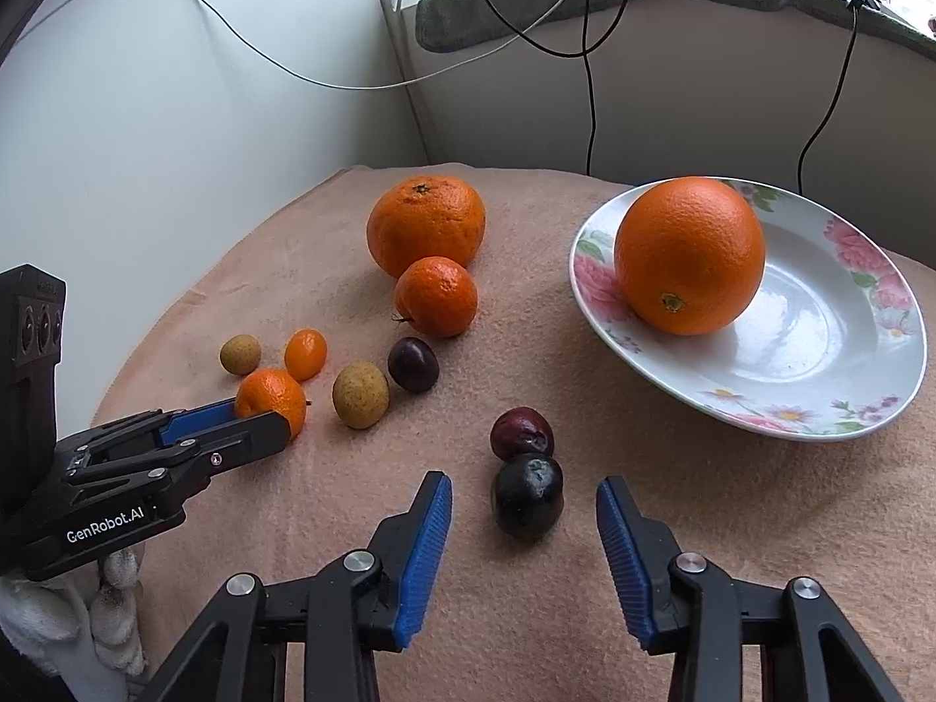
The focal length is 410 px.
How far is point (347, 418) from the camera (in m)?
0.164
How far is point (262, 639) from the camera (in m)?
0.054
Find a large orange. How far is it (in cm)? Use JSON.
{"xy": [689, 256], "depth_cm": 12.9}
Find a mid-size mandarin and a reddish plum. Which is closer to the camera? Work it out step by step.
Mid-size mandarin: pixel (437, 297), depth: about 17.5 cm
Reddish plum: pixel (520, 432), depth: about 13.9 cm
Depths: 13.9 < 17.5
Answer: reddish plum
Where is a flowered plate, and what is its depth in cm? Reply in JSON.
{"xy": [846, 334], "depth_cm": 14.8}
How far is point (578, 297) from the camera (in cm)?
15.5
